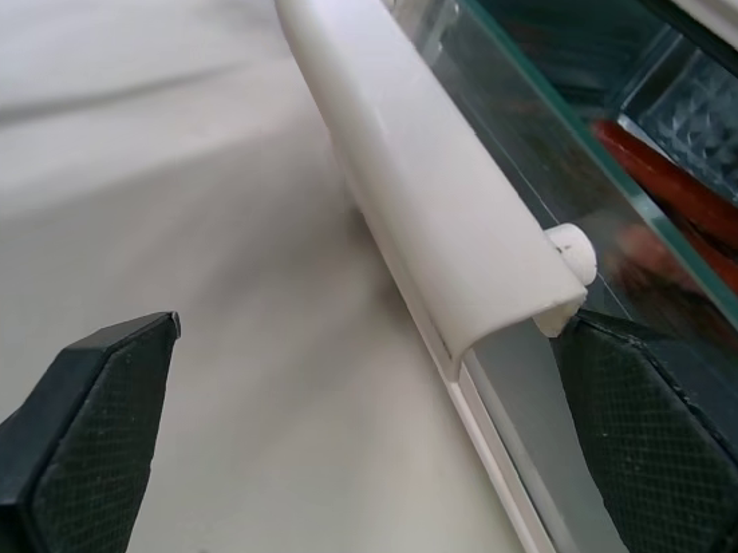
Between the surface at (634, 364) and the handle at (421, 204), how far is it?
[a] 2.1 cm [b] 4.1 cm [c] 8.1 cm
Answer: b
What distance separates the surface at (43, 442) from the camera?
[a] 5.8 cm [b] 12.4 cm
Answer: a
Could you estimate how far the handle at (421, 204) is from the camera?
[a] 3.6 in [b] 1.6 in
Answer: a
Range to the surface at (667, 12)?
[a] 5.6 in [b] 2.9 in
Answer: a
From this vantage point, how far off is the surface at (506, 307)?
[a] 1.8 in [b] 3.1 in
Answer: b
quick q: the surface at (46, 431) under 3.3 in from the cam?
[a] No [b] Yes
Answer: b
